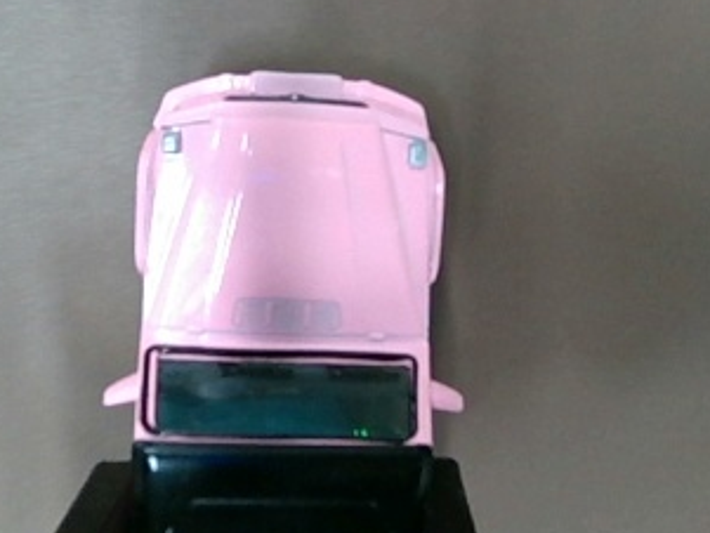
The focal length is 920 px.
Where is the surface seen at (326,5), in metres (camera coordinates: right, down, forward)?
(-0.006, -0.052, 0.177)

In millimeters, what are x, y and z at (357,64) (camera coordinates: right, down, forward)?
(0, -40, 180)

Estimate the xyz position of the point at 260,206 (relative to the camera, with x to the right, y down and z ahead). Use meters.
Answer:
(-0.015, -0.010, 0.141)

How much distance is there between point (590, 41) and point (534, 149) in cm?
2.5

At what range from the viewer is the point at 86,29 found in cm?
17.4

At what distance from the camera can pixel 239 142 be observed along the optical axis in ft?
0.465

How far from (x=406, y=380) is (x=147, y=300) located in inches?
1.63

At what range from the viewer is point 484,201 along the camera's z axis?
0.618ft

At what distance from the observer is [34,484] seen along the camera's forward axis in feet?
0.640

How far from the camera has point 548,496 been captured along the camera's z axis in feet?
0.669

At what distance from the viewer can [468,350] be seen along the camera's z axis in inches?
7.67

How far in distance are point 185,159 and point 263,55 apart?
44mm

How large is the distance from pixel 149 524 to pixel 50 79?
89mm

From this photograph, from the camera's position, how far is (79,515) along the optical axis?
0.470 ft

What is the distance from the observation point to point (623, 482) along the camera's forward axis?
0.672ft

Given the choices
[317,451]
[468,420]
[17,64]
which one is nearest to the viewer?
[317,451]

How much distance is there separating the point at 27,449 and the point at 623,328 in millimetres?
127

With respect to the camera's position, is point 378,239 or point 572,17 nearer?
point 378,239

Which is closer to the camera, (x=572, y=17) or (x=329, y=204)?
(x=329, y=204)

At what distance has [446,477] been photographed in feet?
0.504

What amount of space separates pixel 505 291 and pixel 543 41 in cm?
5.2

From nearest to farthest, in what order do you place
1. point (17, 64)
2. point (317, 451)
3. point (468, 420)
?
point (317, 451) → point (17, 64) → point (468, 420)

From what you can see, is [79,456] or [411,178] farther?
[79,456]
